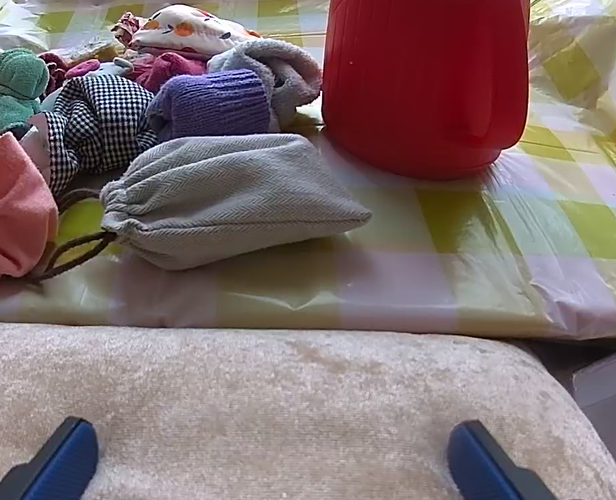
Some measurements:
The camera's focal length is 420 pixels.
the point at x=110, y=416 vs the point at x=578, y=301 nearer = The point at x=110, y=416.
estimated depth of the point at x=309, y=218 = 0.188 meters.
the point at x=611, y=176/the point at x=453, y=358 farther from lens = The point at x=611, y=176.
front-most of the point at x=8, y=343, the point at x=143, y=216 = The point at x=8, y=343.
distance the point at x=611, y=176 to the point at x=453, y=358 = 0.282 meters.
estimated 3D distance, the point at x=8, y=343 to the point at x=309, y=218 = 0.140 meters.
